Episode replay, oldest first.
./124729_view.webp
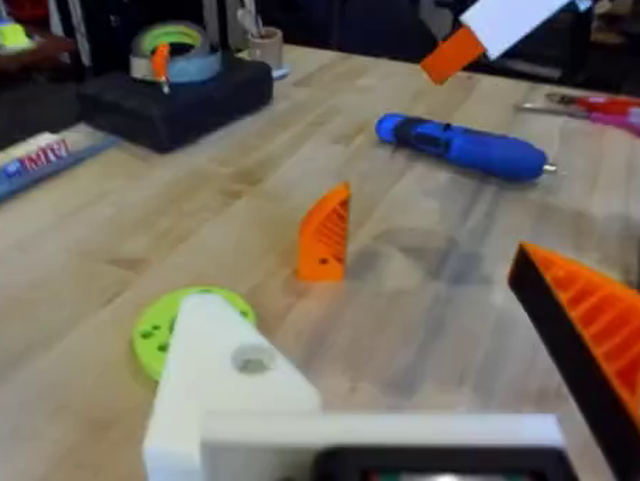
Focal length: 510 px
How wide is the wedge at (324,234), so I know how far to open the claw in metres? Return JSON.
{"answer_m": 0.040}

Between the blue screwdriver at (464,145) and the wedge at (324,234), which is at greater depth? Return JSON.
{"answer": "blue screwdriver"}

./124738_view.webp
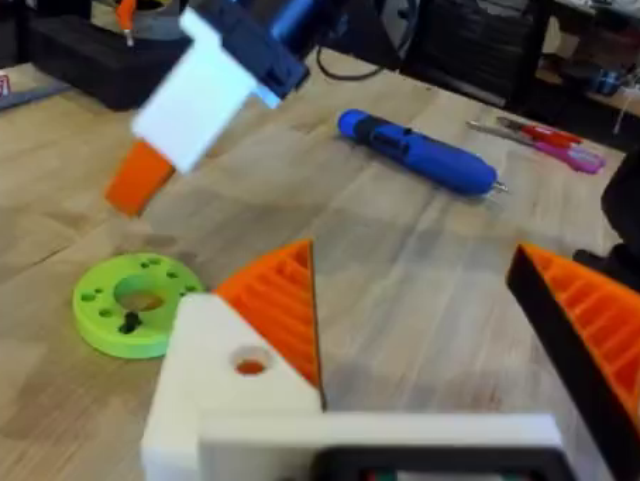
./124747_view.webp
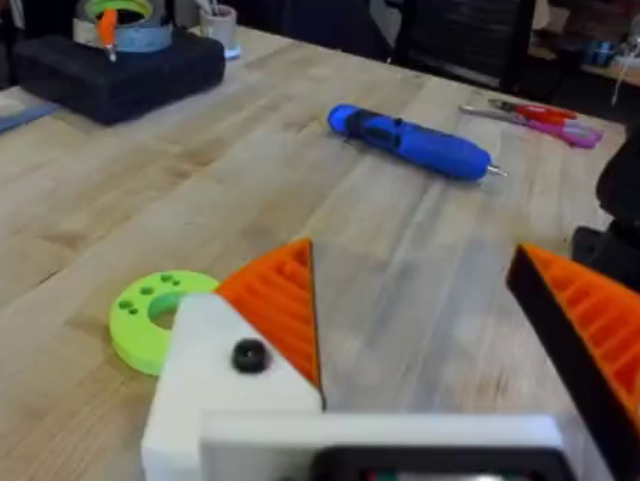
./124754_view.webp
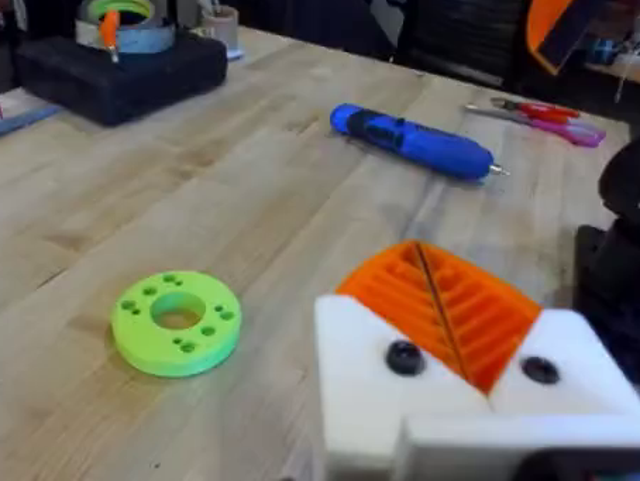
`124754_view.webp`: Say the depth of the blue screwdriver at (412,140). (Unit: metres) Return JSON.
{"answer_m": 0.605}

